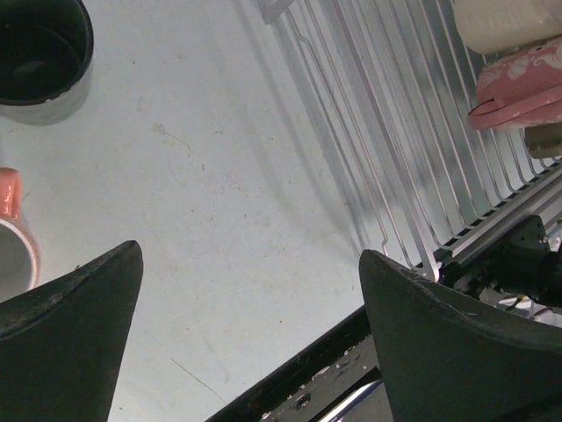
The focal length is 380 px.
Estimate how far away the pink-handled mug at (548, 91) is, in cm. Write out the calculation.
Physical size ≈ 7.8 cm
Edge pixels: (541, 44), (554, 121)
Size in pixels = √((554 − 541)² + (121 − 44)²) = 78 px
Depth = focal length × physical size / size in pixels = 380 × 7.8 / 78 = 38.0 cm
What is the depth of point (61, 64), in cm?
30.4
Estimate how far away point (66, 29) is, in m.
0.282
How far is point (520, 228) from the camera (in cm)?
52.2
